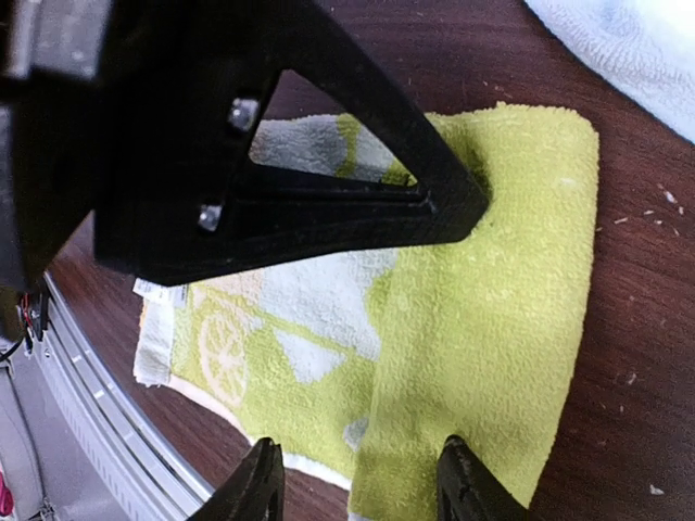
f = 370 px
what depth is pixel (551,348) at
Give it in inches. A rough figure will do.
3 in.
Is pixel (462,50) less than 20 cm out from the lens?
Yes
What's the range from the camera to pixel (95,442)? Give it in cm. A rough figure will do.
It's 24 cm away.
